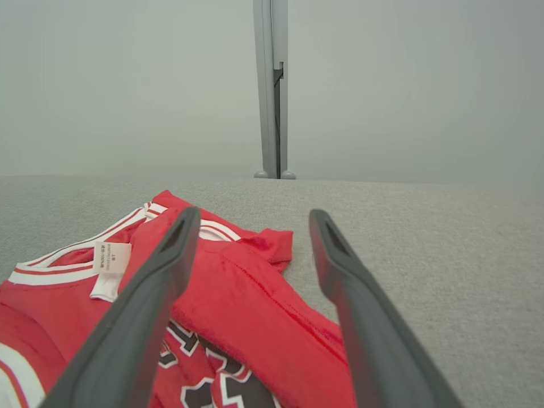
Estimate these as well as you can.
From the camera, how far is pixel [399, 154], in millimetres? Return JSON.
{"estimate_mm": 638}

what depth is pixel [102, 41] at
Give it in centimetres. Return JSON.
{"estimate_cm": 60.0}

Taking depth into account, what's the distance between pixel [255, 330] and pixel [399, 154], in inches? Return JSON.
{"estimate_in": 23.3}

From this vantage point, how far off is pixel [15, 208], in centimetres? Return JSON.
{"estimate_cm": 36.0}

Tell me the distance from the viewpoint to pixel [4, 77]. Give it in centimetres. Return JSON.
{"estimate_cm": 68.3}

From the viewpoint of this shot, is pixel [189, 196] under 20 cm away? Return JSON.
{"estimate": false}

